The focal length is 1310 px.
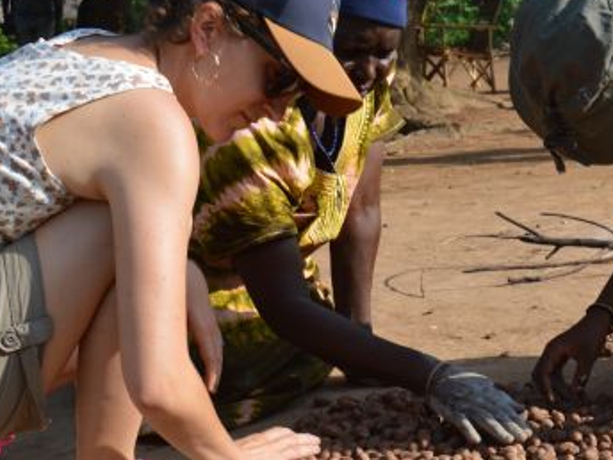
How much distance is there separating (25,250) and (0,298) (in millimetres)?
97

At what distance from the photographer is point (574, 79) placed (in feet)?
8.43

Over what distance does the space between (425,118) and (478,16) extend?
7.51m

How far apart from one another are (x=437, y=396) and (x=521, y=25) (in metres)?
0.89

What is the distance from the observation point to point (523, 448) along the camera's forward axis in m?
3.01

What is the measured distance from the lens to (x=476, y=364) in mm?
3852

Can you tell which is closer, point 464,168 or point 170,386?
point 170,386

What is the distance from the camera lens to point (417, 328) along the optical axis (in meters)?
4.30

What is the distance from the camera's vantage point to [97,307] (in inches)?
96.9

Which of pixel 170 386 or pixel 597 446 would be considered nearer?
pixel 170 386

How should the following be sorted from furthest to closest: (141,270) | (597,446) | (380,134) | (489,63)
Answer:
(489,63) > (380,134) > (597,446) > (141,270)

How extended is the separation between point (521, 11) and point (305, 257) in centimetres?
102

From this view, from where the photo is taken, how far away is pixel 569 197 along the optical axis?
677 cm

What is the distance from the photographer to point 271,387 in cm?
350

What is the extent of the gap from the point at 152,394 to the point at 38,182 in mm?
431

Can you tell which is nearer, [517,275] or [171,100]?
[171,100]

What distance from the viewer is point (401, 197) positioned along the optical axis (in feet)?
24.2

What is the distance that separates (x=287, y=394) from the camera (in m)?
3.55

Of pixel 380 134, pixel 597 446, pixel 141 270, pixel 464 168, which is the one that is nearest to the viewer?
pixel 141 270

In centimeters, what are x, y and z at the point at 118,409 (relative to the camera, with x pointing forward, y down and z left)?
(253, 34, 36)

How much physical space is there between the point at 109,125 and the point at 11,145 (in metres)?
0.20

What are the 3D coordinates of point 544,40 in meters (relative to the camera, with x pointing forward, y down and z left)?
(2.61, -0.38, -0.47)

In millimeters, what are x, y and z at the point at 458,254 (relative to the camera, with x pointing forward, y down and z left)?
(5483, 101, -639)
